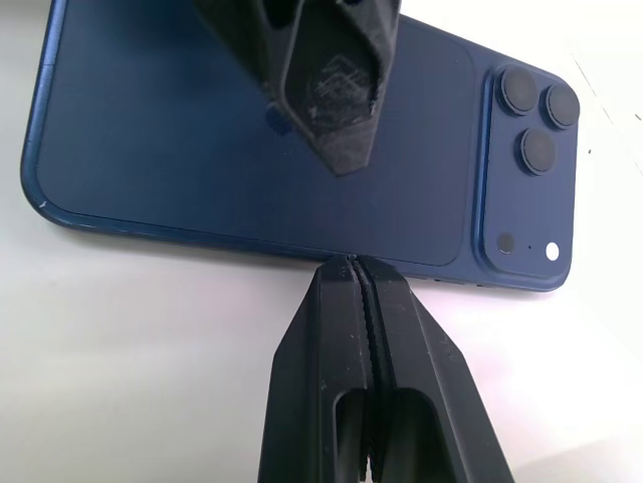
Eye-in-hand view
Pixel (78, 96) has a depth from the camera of 0.094 m.
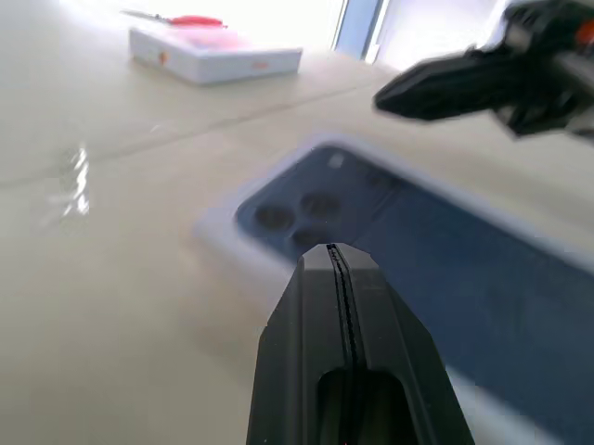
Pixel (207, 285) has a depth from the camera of 0.150 m.
